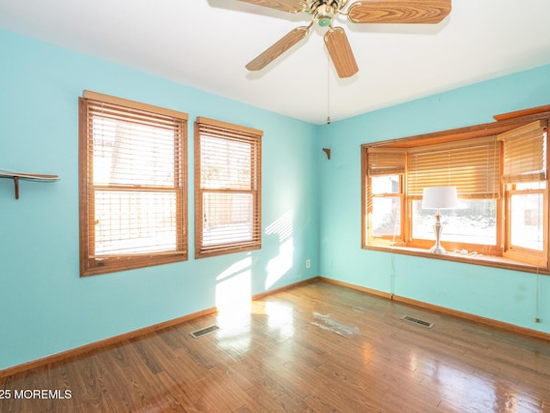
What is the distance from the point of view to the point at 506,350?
2367 mm

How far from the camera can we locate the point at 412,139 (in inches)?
136

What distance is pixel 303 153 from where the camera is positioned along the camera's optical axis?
4.38 m

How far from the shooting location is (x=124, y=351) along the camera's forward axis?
249cm

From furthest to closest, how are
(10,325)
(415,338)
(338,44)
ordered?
(415,338), (10,325), (338,44)

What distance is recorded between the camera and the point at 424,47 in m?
2.26

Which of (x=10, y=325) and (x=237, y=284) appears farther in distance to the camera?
(x=237, y=284)

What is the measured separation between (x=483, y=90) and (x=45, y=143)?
426cm

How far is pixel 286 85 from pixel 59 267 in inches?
110

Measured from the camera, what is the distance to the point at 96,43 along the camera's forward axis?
2294 millimetres

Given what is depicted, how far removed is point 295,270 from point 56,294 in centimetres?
291

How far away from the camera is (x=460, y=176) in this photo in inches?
130

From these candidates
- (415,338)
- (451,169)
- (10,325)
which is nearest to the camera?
(10,325)

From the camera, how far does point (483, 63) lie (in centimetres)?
249

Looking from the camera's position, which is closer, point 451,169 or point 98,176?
point 98,176

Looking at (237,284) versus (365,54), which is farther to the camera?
(237,284)

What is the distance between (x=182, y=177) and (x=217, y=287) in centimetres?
140

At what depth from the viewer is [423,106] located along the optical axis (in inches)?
132

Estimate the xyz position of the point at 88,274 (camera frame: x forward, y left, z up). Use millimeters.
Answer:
(2490, 1658, -603)

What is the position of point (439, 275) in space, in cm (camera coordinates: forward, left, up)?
(325, -201, -84)

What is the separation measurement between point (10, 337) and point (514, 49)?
4731 mm

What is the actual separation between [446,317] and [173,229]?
3.24 m

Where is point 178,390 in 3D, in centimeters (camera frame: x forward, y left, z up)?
(198, 69, -132)
